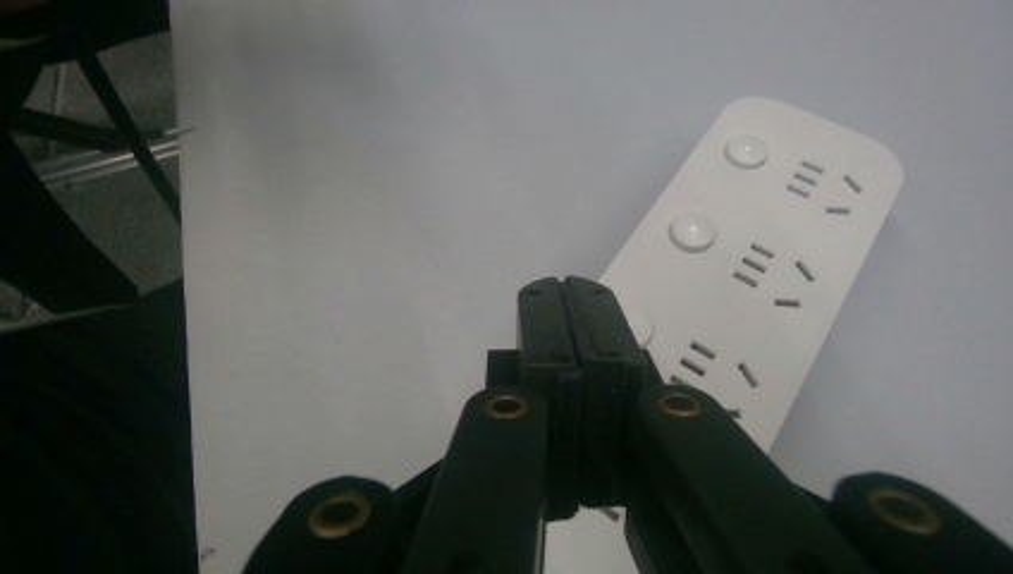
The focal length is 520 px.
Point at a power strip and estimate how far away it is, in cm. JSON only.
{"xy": [732, 269], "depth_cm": 17.0}
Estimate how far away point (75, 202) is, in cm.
115.5
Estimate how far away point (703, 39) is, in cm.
26.8
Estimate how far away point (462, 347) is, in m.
0.198
